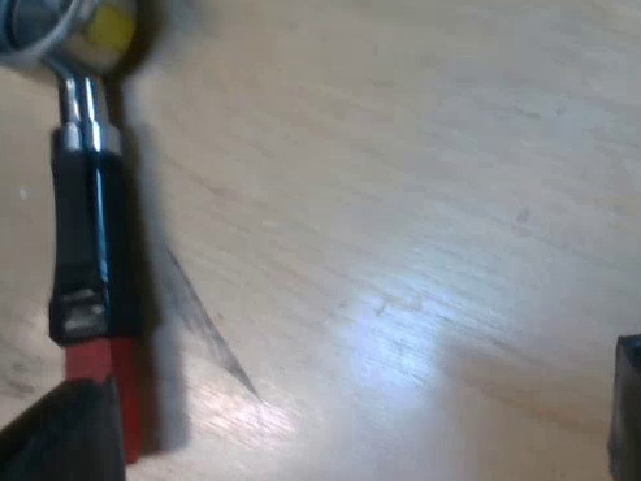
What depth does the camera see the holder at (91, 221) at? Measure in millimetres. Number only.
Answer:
292
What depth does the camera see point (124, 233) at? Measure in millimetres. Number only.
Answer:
300
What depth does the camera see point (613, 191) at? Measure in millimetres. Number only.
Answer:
261
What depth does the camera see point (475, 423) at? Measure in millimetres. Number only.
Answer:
267
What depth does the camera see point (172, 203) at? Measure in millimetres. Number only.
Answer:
311
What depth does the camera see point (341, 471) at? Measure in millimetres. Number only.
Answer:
279
